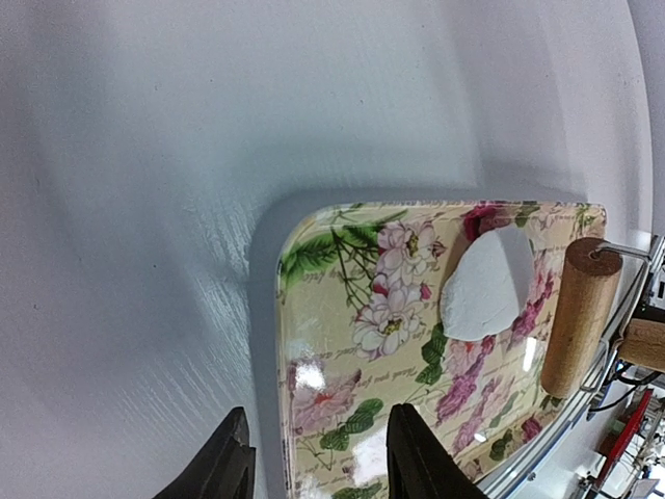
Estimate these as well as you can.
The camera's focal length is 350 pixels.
[request] To come at the wooden roller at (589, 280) from its side facing the gripper, should you approach it from its left or right, in the camera's view?
[reply] left
[request] With a left-right mirroring error, which side of the gripper would the wooden roller show up on in the camera image, right or left?
[reply] left
